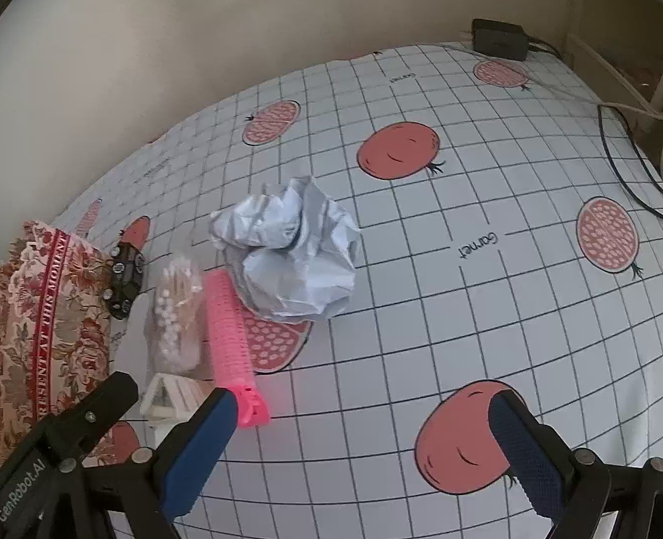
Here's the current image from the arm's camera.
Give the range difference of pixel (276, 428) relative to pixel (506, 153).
Approx. -3.5 cm.
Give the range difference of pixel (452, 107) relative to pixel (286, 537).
Approx. 10.4 cm.
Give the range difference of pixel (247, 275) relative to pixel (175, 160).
Approx. -15.3 cm.
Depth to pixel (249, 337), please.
Approx. 20.5 cm.
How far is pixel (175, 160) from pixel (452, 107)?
Approx. 31.8 cm.
